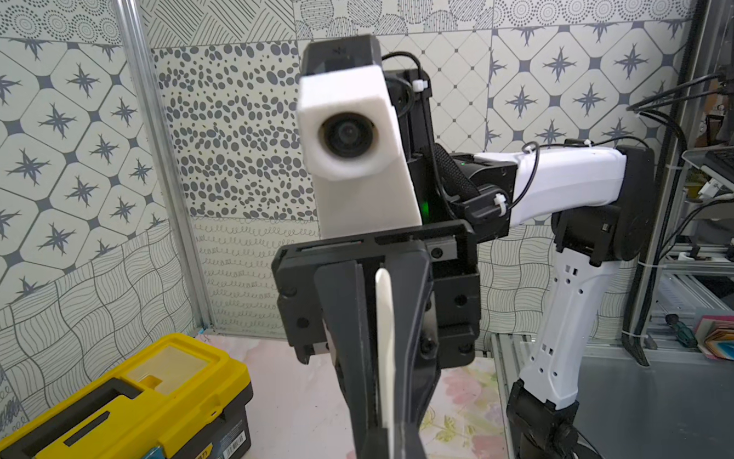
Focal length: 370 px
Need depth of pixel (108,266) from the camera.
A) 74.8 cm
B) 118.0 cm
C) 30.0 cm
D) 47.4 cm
A)
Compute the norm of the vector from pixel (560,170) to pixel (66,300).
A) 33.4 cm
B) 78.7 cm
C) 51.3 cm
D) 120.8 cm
B)
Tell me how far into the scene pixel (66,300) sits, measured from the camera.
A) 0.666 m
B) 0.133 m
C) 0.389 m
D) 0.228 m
A)
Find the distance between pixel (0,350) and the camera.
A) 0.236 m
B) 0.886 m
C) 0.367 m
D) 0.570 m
D)
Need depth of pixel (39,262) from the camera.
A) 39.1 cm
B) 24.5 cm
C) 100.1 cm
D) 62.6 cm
D)
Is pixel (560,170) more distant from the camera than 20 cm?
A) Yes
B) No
A)
